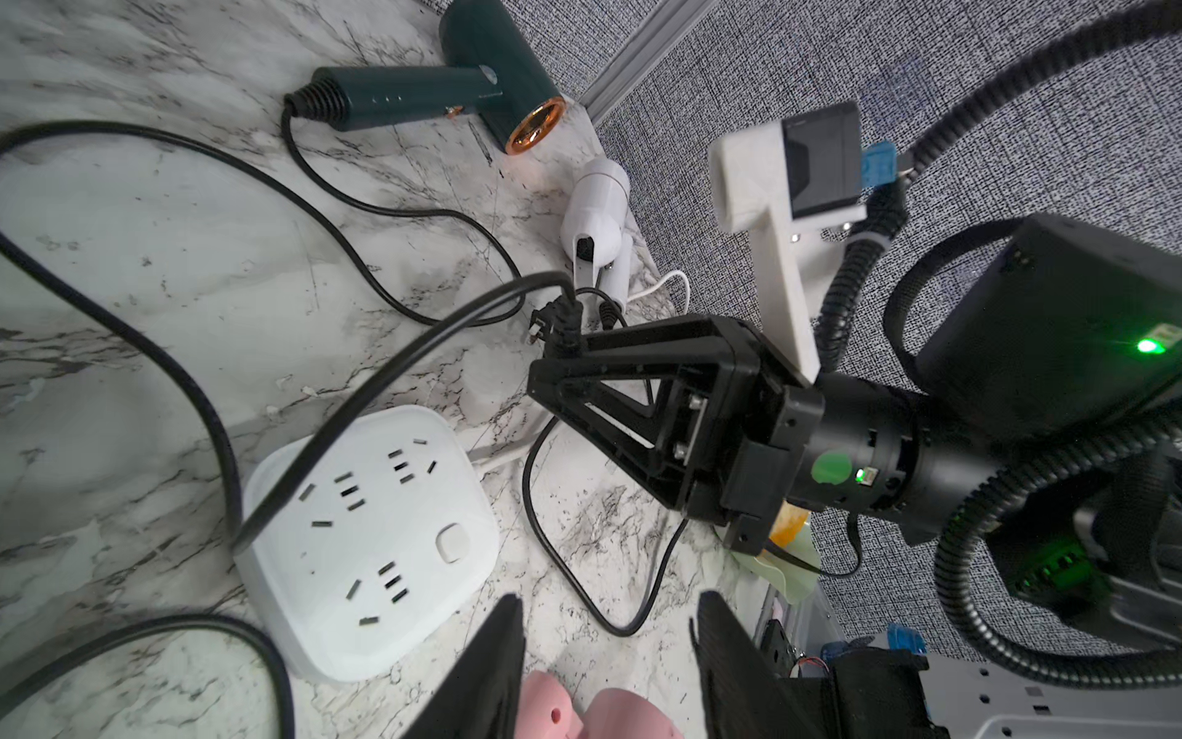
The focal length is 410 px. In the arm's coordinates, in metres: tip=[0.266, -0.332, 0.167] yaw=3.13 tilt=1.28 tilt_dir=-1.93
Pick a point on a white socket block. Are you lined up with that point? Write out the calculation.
White socket block: at (375, 552)
Going straight down, the gripper lands at: (362, 653)
Gap right in the picture ≈ -0.006 m, after correcting for the viewing angle (in raw pixels, the point is right of the landing spot)
Gap up in the picture ≈ 0.034 m
Picture right, in the arm's axes = (cos(yaw), sin(yaw)) = (cos(3.13), sin(3.13)) = (-1.000, 0.012)
Picture up, in the arm's axes = (-sin(yaw), cos(yaw)) = (-0.012, -1.000)
Move = gap right * picture right + gap up * picture up = -0.006 * (-1.000, 0.012) + 0.034 * (-0.012, -1.000) = (0.006, -0.034) m
Target = tip + move = (0.266, -0.332) + (0.006, -0.034) = (0.272, -0.366) m
Distance to move = sqrt(0.006^2 + (-0.034)^2) = 0.035 m
Lined up (within 0.02 m)? 0.035 >= 0.02, so no
